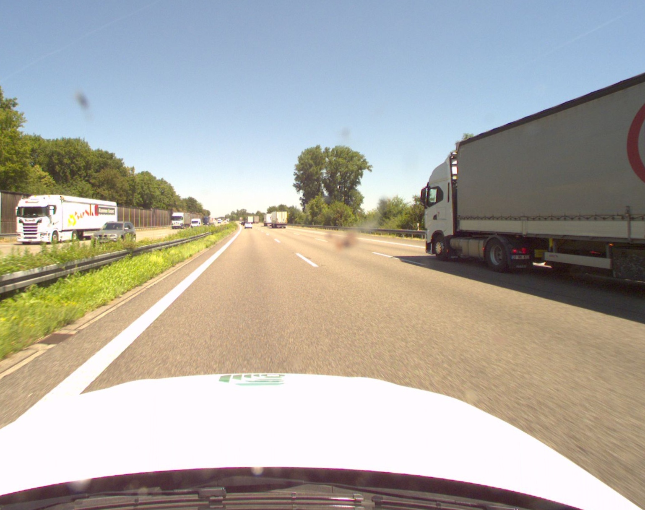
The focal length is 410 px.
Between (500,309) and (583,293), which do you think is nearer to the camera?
(500,309)

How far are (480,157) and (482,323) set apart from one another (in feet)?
27.4

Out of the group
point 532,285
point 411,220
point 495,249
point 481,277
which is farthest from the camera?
point 411,220

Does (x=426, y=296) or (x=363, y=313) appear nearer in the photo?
(x=363, y=313)

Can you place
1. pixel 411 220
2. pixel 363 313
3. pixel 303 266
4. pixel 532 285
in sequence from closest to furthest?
pixel 363 313, pixel 532 285, pixel 303 266, pixel 411 220

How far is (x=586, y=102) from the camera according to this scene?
377 inches

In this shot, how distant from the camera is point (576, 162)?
9.94 metres

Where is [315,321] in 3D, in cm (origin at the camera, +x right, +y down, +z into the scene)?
(-17, 98, 639)

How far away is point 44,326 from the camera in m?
5.17

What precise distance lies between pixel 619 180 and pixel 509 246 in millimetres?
3821

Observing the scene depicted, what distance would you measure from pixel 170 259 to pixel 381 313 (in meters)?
9.74

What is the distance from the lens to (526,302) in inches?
323

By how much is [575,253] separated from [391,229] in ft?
96.6

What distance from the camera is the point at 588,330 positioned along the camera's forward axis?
6301 mm

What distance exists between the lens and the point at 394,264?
14.7m

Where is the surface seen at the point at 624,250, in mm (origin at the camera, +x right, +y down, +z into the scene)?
(5978, -155, 9665)

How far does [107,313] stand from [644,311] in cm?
881

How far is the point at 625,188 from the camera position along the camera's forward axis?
885 centimetres

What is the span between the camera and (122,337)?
206 inches

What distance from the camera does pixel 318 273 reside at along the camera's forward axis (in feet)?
40.4

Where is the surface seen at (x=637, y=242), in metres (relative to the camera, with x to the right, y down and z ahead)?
(6.01, -0.30, 9.34)

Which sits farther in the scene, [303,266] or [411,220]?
[411,220]

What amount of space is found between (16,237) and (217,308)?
42.5 metres
